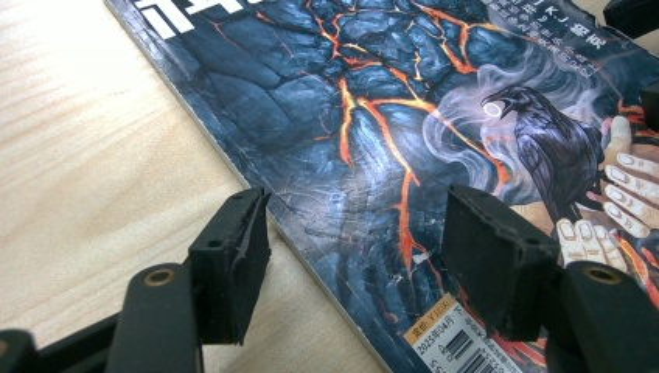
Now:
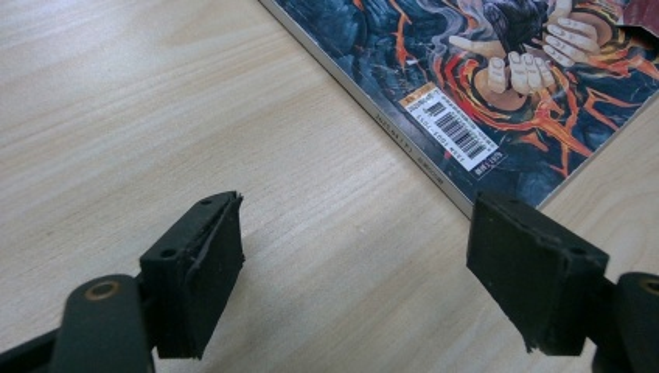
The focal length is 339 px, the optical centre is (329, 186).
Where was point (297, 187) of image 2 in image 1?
out of view
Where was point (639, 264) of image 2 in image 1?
out of view
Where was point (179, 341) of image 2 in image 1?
on the gripper
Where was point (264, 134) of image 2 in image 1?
out of view
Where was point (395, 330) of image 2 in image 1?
out of view
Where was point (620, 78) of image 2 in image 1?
out of view
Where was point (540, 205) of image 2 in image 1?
out of view
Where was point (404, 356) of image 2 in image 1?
out of view
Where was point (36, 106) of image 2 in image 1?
out of view
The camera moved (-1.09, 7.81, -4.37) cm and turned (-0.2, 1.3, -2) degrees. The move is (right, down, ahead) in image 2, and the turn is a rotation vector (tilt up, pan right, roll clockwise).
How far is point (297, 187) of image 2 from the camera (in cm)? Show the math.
Match in image 1: out of view, so can't triangulate
Depth by eye ≈ 12.6 cm
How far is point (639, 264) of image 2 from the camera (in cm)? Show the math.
Match in image 1: out of view, so can't triangulate
Depth by eye ≈ 12.9 cm
